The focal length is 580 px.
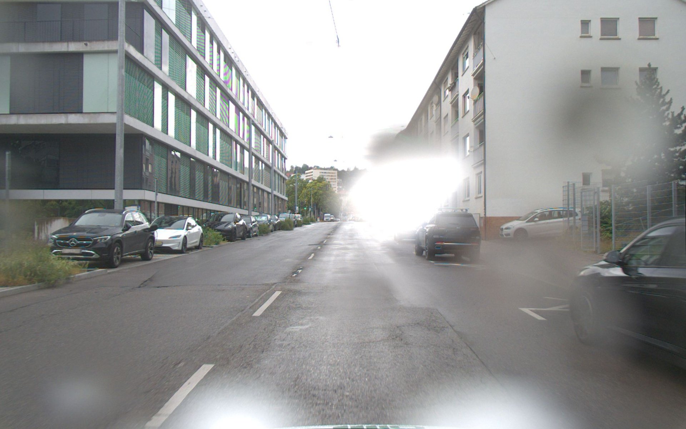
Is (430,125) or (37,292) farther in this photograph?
(430,125)

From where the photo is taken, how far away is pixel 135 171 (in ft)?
108

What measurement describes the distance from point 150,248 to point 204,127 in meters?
28.6

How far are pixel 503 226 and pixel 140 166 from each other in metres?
20.8

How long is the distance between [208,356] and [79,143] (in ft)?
98.6

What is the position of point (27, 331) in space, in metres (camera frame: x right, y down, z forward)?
(-4.77, 1.70, 8.57)

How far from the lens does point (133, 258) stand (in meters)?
18.1

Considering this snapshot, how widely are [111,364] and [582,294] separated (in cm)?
590

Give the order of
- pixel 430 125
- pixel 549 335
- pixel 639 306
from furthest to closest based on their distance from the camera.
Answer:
pixel 430 125, pixel 549 335, pixel 639 306

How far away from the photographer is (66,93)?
99.8 ft

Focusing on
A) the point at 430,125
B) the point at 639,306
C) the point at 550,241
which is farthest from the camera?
the point at 430,125

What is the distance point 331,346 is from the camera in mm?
7442

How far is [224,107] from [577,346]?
50375 millimetres

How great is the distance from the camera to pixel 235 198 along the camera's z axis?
5925 cm

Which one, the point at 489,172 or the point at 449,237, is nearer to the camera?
the point at 449,237

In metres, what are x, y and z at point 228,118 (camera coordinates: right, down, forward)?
(-11.71, -8.66, 56.41)

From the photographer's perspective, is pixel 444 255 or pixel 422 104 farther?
pixel 422 104

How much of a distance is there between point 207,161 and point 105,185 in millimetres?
14213

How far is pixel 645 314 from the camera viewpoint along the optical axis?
6.06 meters

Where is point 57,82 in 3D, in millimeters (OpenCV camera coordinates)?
(-15378, -6459, 30475)

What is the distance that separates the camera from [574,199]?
85.9ft

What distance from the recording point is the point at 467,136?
126 feet

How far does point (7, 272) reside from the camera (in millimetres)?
12367
